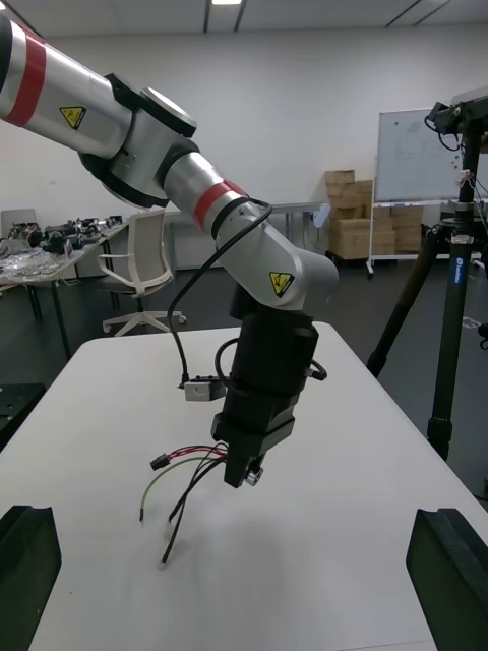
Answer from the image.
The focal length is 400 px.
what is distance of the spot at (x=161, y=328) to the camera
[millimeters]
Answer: 3106mm
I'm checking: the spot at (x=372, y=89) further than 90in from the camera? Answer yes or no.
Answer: yes
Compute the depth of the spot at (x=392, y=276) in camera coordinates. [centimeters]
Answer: 437cm
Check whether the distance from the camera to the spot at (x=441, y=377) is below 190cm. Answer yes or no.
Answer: yes
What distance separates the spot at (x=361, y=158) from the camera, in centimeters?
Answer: 464cm
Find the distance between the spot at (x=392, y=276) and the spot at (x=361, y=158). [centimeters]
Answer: 146cm
